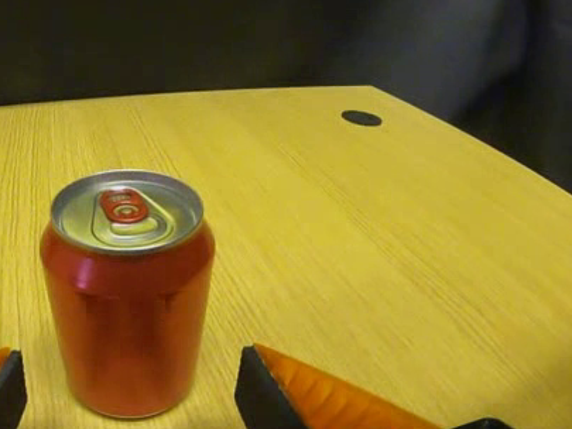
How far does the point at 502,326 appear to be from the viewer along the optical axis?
0.263m

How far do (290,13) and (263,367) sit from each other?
0.523 m

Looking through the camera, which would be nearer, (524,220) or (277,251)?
(277,251)

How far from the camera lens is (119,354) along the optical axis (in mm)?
140

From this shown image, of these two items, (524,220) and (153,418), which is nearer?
(153,418)

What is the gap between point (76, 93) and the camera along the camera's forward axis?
0.473 meters

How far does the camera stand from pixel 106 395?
0.507 ft

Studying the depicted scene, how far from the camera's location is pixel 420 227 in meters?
0.347

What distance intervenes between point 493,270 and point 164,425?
0.255 metres

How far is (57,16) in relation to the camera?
394mm

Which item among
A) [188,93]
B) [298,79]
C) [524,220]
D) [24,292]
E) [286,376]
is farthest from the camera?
[298,79]

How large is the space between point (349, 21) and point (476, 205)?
0.360 m

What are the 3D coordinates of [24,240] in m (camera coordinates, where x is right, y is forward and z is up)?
(-0.167, 0.256, -0.022)

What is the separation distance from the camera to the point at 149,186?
149 millimetres

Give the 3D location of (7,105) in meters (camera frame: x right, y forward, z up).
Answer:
(-0.317, 0.436, 0.145)

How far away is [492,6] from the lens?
69.3cm

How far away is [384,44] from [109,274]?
643 millimetres

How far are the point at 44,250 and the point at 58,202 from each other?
19 mm

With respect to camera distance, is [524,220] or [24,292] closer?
[24,292]

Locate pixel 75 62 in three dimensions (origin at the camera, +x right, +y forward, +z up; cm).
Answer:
(-23.2, 44.6, 19.9)

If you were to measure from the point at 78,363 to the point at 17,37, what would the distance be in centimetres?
42.4

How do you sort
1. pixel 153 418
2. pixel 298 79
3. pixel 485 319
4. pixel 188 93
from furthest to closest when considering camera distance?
pixel 298 79, pixel 188 93, pixel 485 319, pixel 153 418

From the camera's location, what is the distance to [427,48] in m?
0.686
